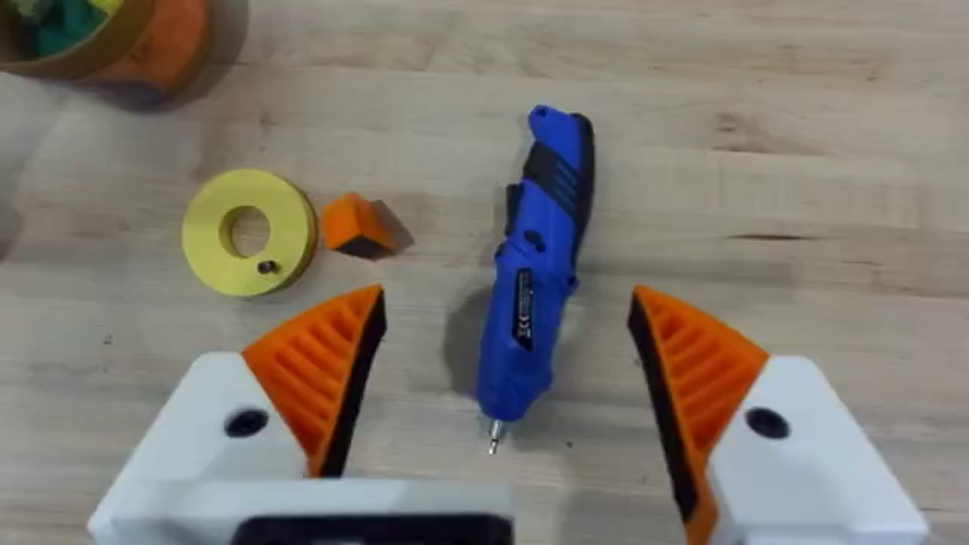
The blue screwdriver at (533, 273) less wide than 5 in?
Yes.
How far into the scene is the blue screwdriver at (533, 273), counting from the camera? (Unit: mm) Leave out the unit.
346
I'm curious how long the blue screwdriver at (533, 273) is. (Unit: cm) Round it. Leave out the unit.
20
